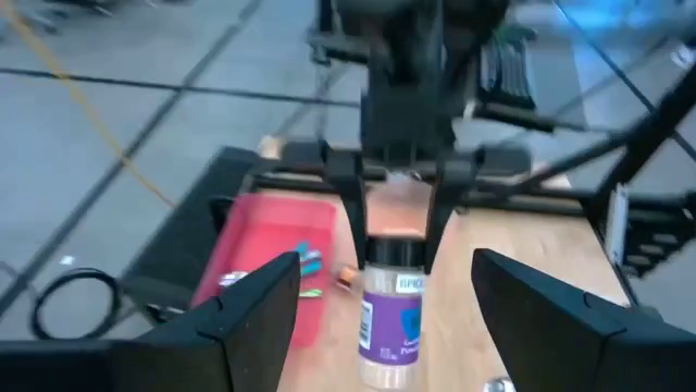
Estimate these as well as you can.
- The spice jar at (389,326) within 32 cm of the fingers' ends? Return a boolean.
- True
